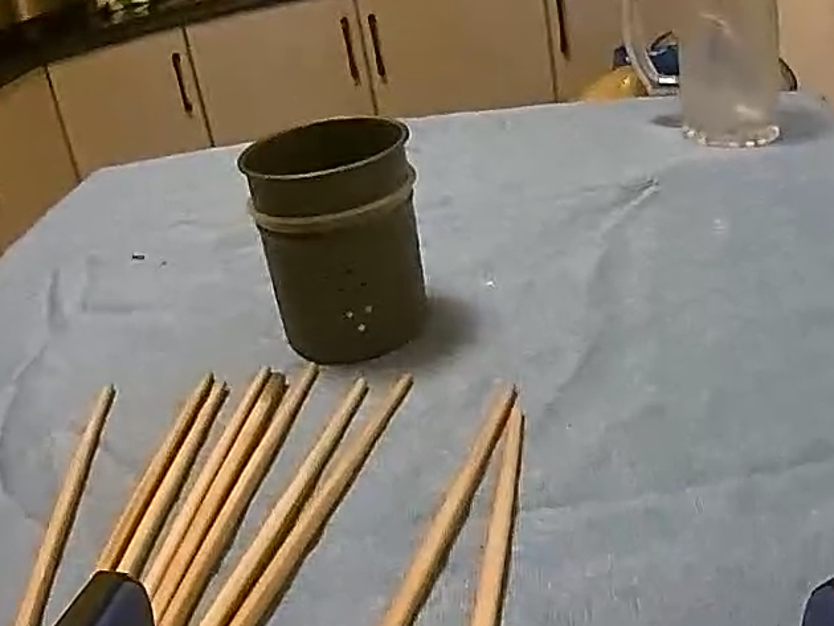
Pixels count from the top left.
| width of the upright dark holder at (342, 253) | 7.3 centimeters |
| the chopsticks at (248, 564) vs the upright dark holder at (342, 253) closest | the chopsticks |
| the chopsticks at (248, 564) to the upright dark holder at (342, 253) dist | 15.0 centimeters |
